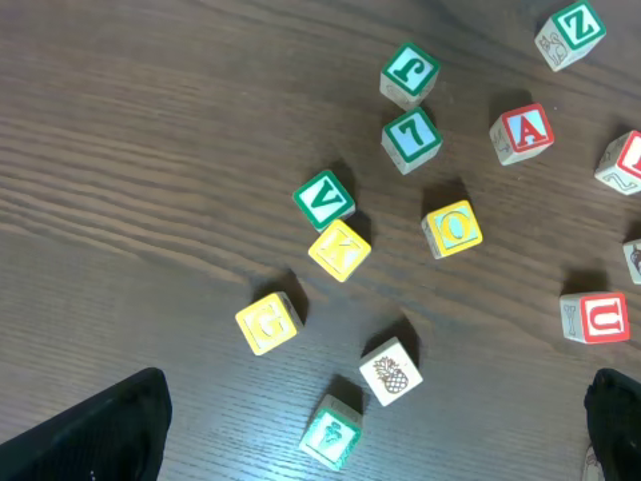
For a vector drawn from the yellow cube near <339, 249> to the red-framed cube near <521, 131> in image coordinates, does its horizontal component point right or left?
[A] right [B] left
[A] right
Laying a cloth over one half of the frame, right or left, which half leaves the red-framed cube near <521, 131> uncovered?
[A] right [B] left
[B] left
